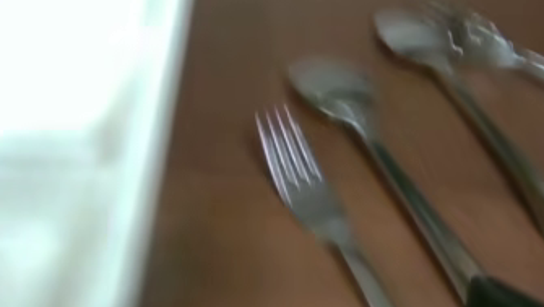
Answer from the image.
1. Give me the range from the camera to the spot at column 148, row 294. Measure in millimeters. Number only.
246
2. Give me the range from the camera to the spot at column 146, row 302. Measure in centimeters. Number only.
24.3
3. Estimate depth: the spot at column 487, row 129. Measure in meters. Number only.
0.317
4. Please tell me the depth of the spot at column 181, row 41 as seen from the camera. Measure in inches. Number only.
14.2
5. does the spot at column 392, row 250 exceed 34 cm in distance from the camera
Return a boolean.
false
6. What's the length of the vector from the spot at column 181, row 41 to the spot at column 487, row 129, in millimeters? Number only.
201
